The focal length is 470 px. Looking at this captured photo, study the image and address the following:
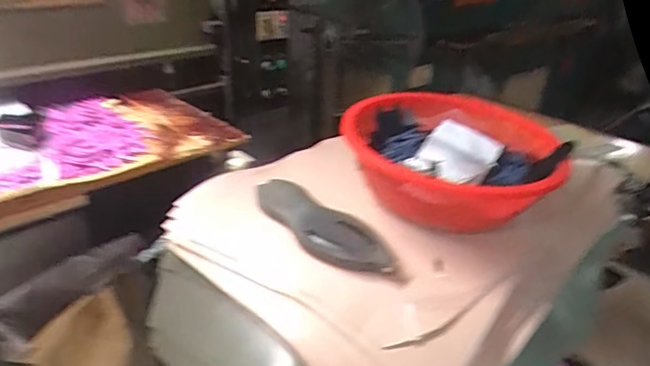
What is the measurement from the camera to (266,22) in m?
1.327

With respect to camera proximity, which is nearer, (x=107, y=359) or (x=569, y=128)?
(x=107, y=359)

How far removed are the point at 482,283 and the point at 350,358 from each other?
24.4cm

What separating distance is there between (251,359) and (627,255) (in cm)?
121.9

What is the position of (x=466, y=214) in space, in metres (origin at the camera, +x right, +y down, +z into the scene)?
(0.225, 0.051, 0.743)

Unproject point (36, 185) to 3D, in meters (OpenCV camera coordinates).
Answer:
(-0.536, 0.004, 0.865)

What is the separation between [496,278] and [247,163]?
1.929 feet

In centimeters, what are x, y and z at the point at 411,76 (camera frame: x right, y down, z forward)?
(33.9, -41.3, 181.8)

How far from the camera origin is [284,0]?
130.2 centimetres

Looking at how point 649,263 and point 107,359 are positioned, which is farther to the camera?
point 649,263

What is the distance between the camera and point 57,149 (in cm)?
92.7

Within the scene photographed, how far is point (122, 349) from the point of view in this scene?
3.674 ft

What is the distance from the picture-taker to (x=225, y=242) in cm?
85.4

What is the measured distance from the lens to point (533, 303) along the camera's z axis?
73.1 centimetres

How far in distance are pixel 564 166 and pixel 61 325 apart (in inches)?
43.20

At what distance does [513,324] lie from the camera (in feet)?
2.274

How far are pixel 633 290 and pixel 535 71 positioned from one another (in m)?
1.325

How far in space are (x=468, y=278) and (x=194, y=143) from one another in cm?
69.5

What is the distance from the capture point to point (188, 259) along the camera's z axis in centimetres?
84.2

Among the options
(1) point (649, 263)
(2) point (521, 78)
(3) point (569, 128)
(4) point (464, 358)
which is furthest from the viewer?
(2) point (521, 78)

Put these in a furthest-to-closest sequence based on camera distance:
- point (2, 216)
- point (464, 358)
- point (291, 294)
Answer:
point (2, 216), point (291, 294), point (464, 358)

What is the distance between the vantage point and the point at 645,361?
1.339 m

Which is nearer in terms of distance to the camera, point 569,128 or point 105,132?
point 105,132
